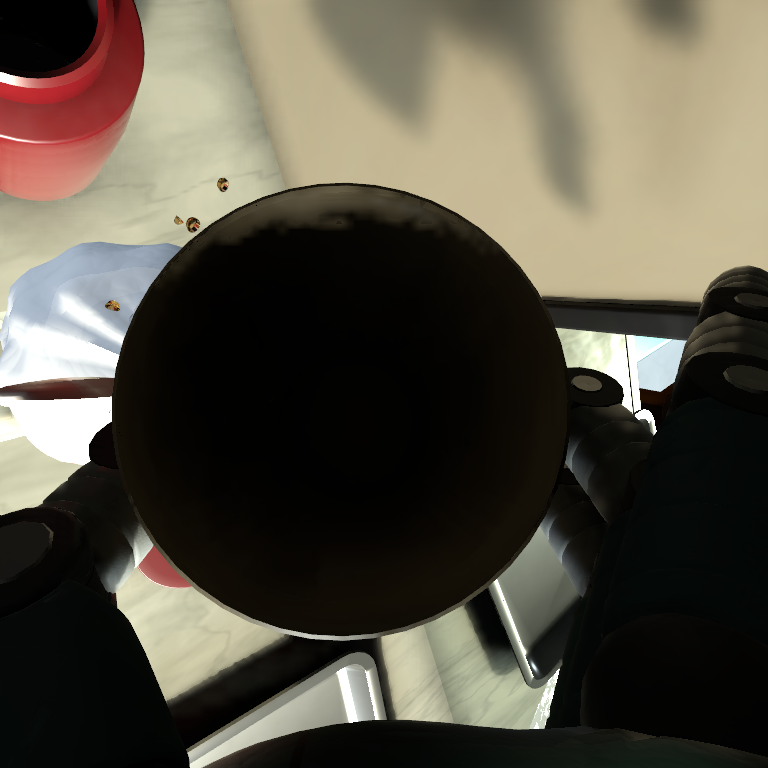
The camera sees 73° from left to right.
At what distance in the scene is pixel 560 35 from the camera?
19.4 centimetres

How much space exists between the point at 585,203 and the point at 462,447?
12.6cm

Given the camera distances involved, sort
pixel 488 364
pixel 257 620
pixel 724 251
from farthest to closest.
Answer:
1. pixel 724 251
2. pixel 488 364
3. pixel 257 620

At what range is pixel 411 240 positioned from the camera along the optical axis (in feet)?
0.362

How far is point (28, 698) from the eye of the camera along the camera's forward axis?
0.224ft

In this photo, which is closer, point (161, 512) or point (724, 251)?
point (161, 512)

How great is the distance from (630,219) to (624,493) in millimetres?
144

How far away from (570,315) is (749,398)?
0.567 feet

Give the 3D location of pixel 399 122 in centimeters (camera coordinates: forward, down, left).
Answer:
(28.6, -14.3, -0.9)

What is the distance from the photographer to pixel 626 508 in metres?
0.092

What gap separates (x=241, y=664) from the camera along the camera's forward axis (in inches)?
19.32

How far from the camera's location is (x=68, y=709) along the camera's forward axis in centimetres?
6.7

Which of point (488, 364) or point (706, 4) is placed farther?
point (706, 4)

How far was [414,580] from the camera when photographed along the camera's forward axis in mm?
103

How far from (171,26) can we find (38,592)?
0.421 metres

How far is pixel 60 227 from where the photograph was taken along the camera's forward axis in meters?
0.358

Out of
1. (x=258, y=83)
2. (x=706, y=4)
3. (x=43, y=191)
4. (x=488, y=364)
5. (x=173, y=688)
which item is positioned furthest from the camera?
(x=173, y=688)

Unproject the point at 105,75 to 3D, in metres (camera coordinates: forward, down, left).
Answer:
(0.207, -0.122, 0.110)

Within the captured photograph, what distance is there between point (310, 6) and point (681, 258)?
26.2cm

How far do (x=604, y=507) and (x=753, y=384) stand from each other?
0.036 m

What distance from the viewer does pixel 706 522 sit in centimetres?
5.3

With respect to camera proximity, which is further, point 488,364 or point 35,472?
point 35,472

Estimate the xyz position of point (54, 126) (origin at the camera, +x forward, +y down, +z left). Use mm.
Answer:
(202, -100, 128)
